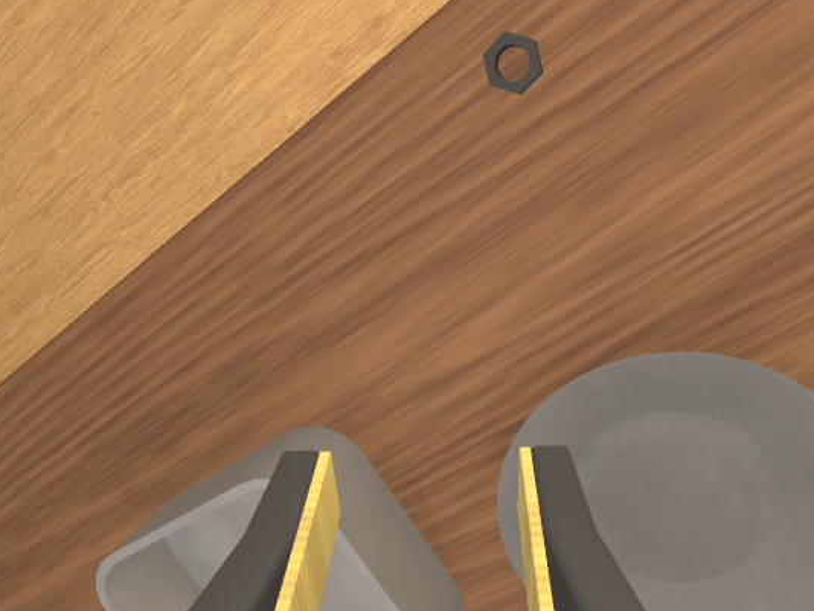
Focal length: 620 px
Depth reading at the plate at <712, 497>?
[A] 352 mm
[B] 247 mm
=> A
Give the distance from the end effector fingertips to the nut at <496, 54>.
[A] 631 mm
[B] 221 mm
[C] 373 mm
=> B
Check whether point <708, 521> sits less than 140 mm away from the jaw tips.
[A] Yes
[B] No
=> B
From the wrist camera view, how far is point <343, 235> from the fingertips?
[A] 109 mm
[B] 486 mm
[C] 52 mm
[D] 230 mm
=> D
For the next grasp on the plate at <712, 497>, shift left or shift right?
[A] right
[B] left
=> A
